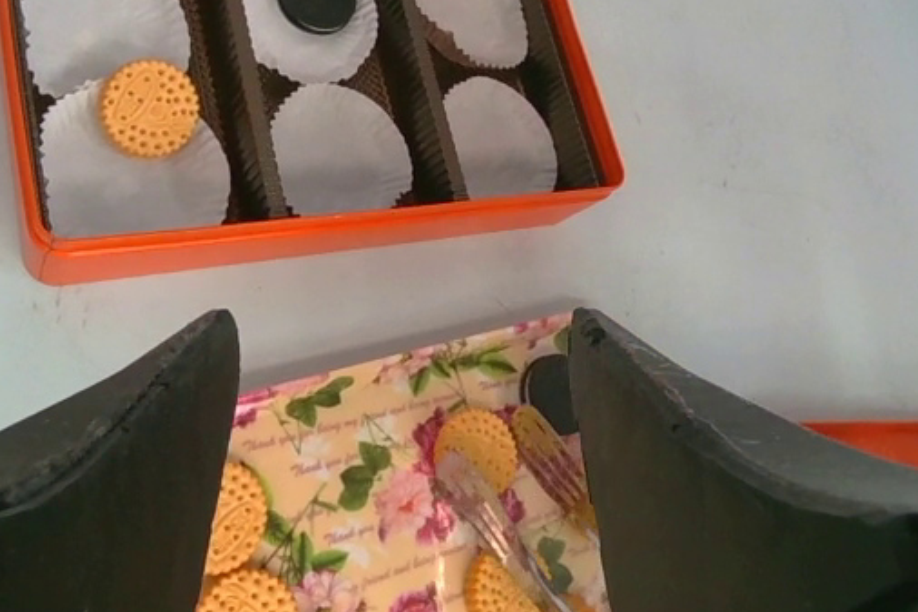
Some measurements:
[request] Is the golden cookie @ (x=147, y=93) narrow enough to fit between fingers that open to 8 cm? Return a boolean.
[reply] true
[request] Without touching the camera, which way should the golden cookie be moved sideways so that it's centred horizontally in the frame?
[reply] right
